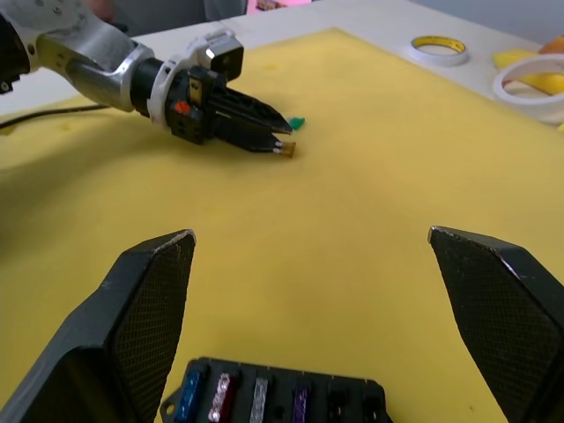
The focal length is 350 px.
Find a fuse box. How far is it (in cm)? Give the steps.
Pixel: (274, 391)
Edges: (176, 389), (383, 389)
Span in pixels = 383 - 176 = 207 px
Physical span ~ 9.6 cm
Distance from the camera = focal length * physical span / span in pixels = 350 * 9.6 / 207 = 16.2 cm
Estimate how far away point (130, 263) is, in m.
0.072
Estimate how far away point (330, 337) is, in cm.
19.3
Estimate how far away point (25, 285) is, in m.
0.218
